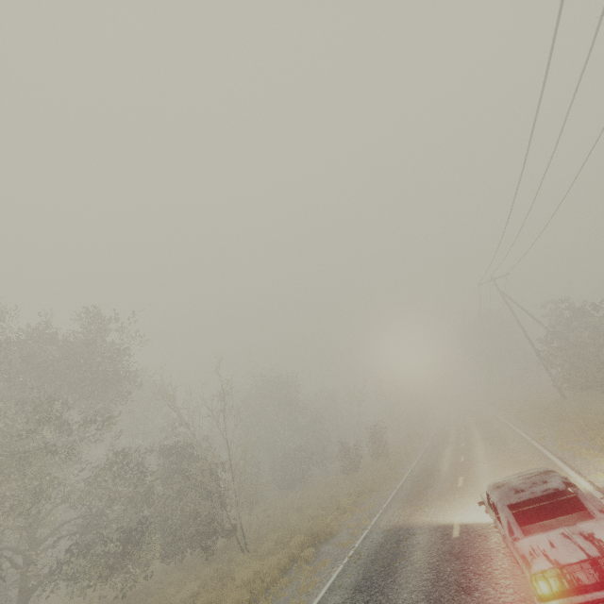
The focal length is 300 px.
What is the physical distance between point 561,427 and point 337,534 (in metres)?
14.1

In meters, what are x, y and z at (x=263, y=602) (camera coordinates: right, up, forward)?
(-1.14, -8.97, 9.01)

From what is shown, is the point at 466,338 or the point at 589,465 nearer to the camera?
the point at 589,465

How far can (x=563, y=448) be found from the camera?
1298 cm

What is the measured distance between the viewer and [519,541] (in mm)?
4969

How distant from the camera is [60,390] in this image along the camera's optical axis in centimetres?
1620

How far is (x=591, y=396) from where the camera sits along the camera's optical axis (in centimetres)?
2238

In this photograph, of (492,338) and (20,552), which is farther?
(492,338)

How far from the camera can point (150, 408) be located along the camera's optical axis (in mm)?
32156

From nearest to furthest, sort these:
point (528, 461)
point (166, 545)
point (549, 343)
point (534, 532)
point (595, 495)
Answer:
1. point (534, 532)
2. point (595, 495)
3. point (528, 461)
4. point (166, 545)
5. point (549, 343)

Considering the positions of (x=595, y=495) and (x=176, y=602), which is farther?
(x=176, y=602)

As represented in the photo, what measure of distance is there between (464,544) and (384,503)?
793 centimetres

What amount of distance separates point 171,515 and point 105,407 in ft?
25.1

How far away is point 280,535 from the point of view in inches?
558

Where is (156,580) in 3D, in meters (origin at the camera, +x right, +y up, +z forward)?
(-7.09, -13.56, 14.68)

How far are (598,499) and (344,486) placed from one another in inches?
711

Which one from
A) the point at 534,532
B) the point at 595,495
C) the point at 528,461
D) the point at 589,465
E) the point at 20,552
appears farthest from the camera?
the point at 20,552

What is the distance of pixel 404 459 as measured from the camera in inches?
1040

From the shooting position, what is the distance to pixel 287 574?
10727mm
